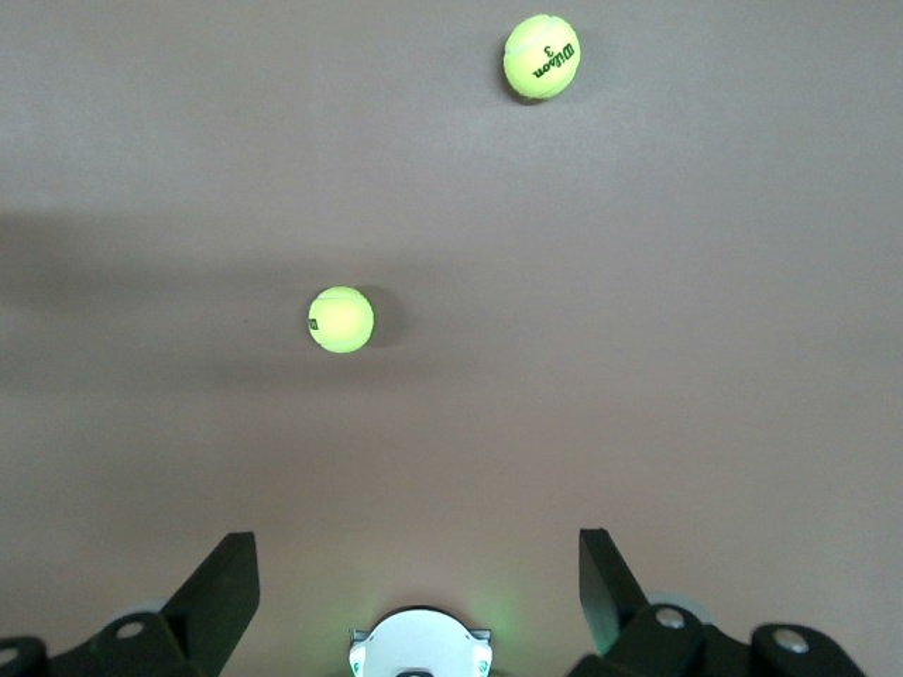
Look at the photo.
The gripper tips — how far from the yellow-green tennis ball at pixel [541, 62] (cm)? Round it. Answer: ~44 centimetres
